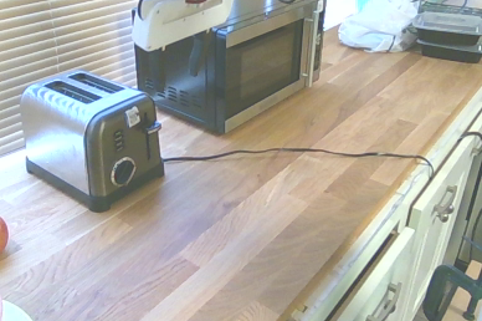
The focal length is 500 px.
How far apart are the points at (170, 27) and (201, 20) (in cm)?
7.2
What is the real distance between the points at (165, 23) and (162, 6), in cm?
3.1
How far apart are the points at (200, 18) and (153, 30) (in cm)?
10.5
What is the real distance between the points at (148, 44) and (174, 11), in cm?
6.4
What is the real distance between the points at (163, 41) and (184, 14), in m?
0.055
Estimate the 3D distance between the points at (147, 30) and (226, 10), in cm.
18.2
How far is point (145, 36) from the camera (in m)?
0.736
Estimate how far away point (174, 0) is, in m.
0.741
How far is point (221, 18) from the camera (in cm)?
85.6
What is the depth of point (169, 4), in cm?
73.6
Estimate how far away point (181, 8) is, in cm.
76.6
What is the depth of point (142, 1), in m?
0.711
